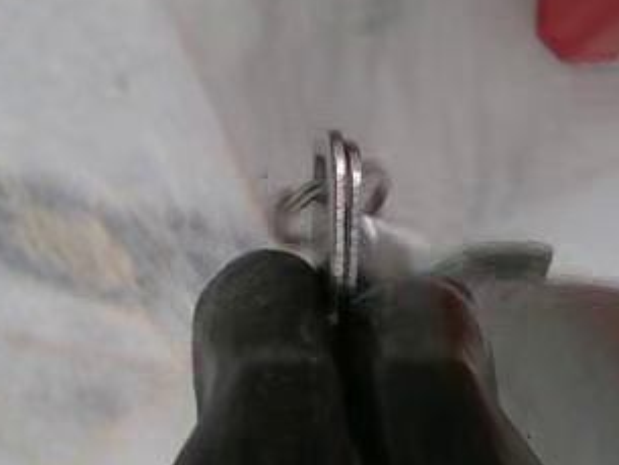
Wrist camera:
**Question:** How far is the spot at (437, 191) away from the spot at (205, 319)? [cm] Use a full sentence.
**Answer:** The distance separating the spot at (437, 191) and the spot at (205, 319) is roughly 55.9 centimetres.

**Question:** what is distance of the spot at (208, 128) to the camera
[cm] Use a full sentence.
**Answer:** The depth of the spot at (208, 128) is 63.8 centimetres.

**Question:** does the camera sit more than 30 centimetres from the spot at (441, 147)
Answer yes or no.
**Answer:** Yes.

